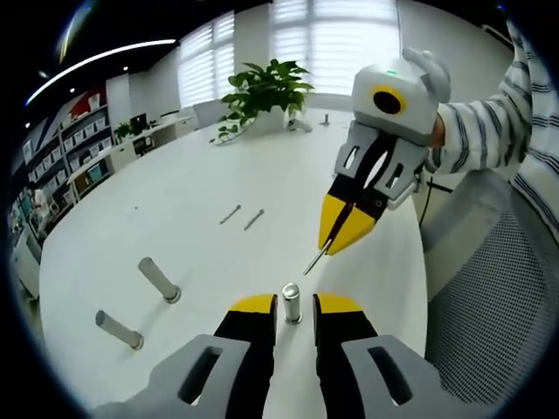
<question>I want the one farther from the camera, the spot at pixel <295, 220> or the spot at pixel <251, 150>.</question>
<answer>The spot at pixel <251, 150> is more distant.</answer>
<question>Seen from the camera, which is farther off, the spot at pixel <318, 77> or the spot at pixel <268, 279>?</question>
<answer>The spot at pixel <318, 77> is more distant.</answer>
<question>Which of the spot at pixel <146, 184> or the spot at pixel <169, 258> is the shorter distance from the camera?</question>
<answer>The spot at pixel <169, 258> sits closer.</answer>
